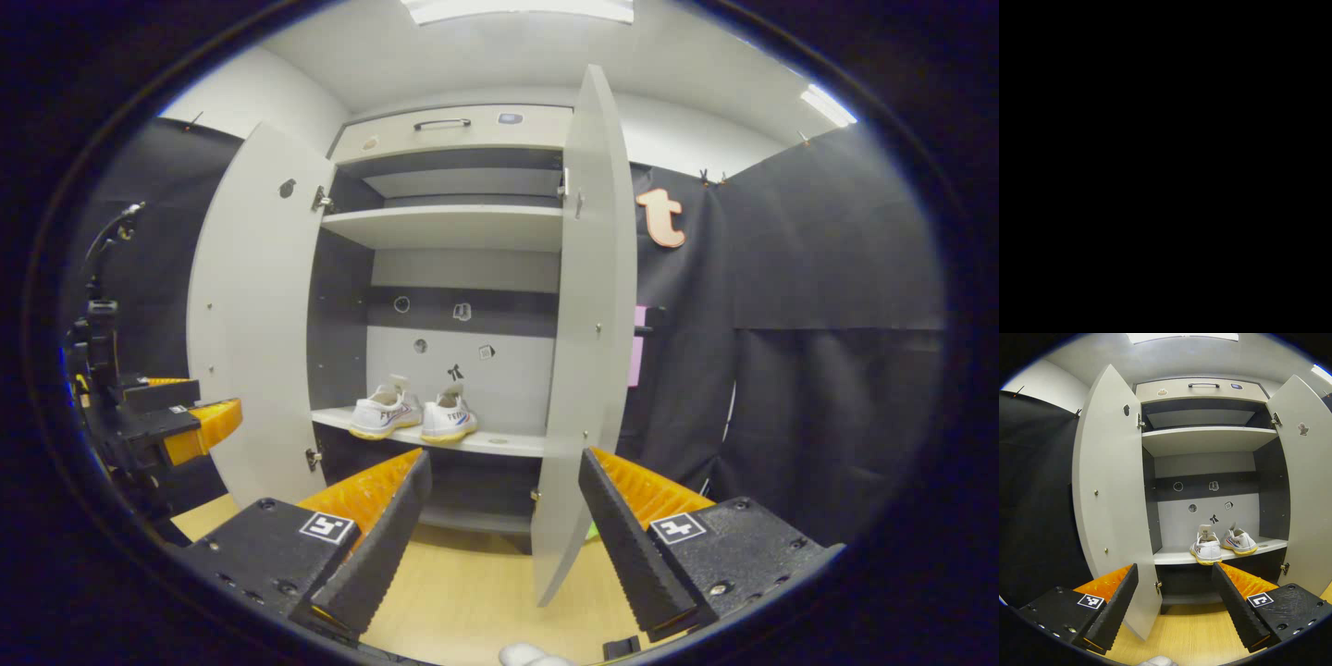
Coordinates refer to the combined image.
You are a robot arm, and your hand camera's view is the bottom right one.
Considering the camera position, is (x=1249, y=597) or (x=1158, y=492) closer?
(x=1249, y=597)

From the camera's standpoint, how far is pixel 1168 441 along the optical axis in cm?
47.6

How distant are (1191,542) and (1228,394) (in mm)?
710

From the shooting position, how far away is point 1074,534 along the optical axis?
0.744 metres

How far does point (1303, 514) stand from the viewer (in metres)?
0.273

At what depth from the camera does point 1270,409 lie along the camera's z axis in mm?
339

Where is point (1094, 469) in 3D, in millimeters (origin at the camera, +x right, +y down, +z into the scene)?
(-102, -49, 191)

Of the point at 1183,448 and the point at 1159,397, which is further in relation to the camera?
the point at 1183,448

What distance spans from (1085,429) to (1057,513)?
28.53 inches

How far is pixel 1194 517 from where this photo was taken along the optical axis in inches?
24.93

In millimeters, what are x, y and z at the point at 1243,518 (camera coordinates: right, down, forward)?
(356, 100, 605)

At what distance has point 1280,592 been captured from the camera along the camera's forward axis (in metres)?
0.054

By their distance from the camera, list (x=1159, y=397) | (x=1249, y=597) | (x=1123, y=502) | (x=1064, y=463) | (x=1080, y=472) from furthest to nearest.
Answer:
(x=1064, y=463)
(x=1159, y=397)
(x=1123, y=502)
(x=1080, y=472)
(x=1249, y=597)

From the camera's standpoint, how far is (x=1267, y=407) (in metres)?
0.353

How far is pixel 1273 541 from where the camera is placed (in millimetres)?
413

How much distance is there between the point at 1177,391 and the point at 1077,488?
49.3 centimetres

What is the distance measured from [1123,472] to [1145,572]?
267 millimetres
